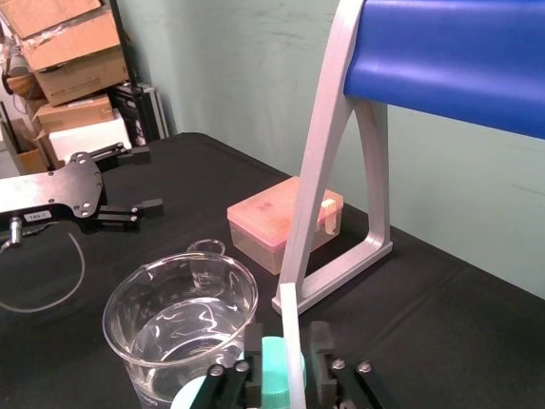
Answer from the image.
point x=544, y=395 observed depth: 11 inches
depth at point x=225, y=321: 11 inches
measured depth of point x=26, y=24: 57 inches
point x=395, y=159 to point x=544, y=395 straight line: 21 inches
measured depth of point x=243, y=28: 40 inches
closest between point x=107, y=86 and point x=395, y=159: point x=395, y=159
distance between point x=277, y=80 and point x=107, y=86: 40 inches
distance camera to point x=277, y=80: 39 inches
